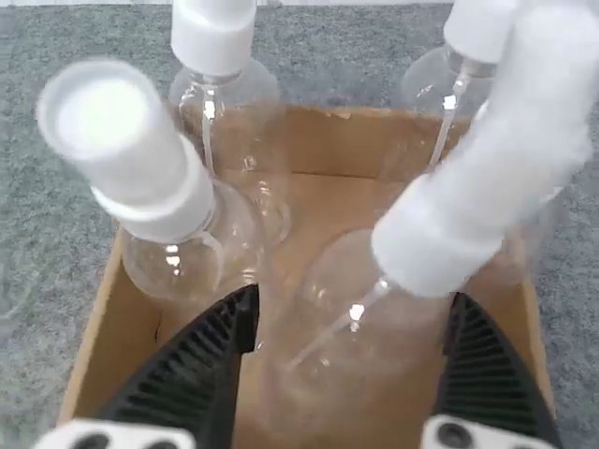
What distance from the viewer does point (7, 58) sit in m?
0.326

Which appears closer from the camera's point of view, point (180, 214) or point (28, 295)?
point (180, 214)

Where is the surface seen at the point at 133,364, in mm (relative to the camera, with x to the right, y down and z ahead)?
(-75, 60, 183)

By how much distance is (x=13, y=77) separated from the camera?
1.033 ft

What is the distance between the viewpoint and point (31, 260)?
0.240m

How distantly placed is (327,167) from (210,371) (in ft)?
0.566

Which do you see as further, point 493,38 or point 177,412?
point 493,38

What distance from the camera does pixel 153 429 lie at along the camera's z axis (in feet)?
0.245

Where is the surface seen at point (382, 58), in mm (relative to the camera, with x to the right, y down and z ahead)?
(55, -123, 312)

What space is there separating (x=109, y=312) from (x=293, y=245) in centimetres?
10.3

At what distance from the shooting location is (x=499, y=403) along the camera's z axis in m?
0.085

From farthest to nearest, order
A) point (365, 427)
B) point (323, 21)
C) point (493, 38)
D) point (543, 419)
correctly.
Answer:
1. point (323, 21)
2. point (365, 427)
3. point (493, 38)
4. point (543, 419)

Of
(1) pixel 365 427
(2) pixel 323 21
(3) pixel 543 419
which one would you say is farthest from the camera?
(2) pixel 323 21

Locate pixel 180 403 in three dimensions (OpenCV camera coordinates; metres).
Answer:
(-0.025, 0.035, 0.084)

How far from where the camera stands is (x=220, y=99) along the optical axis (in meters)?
0.148

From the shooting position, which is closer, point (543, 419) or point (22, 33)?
point (543, 419)

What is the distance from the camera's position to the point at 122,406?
0.269 ft

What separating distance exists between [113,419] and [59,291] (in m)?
0.181

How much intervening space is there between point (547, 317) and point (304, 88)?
0.208 metres

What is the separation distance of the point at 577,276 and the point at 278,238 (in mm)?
155

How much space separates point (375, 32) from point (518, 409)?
0.996ft

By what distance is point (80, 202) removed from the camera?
0.259m

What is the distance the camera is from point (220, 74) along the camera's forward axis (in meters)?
0.137
